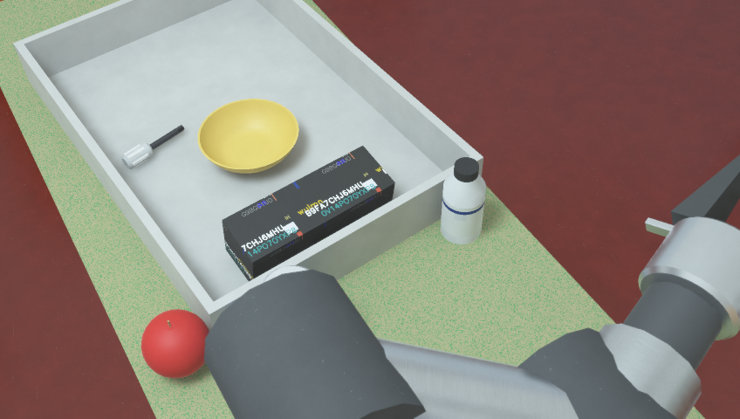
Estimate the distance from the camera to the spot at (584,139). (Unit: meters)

2.51 m.

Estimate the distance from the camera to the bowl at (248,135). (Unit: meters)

1.22 m.

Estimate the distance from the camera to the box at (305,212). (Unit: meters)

1.03 m.

